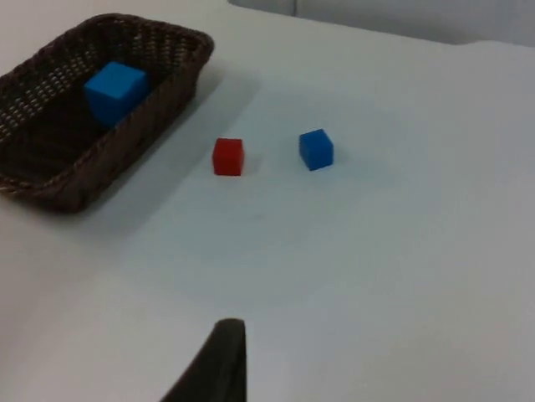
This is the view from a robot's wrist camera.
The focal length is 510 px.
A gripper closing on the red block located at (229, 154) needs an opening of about 3.5 centimeters.
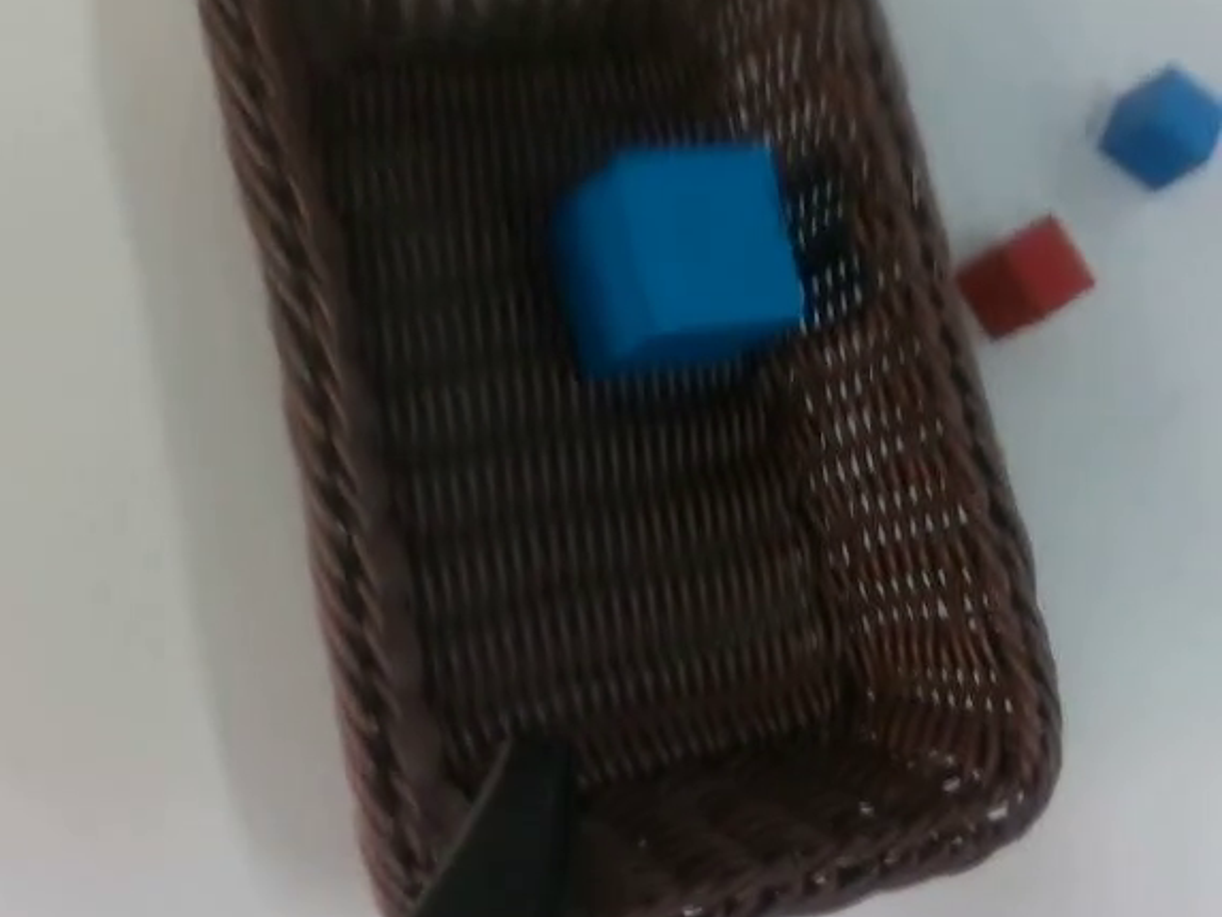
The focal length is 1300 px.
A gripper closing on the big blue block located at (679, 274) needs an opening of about 6.8 centimeters.
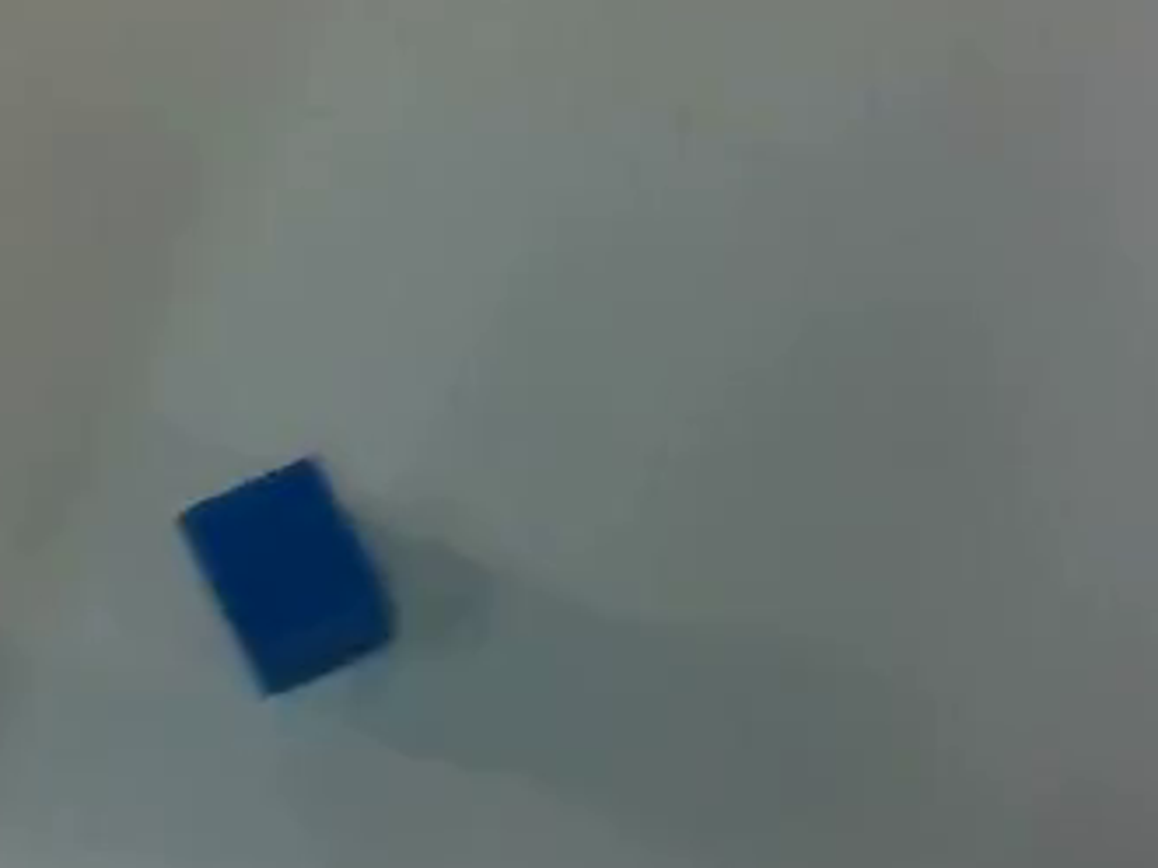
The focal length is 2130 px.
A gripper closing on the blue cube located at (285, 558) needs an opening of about 2.8 centimeters.
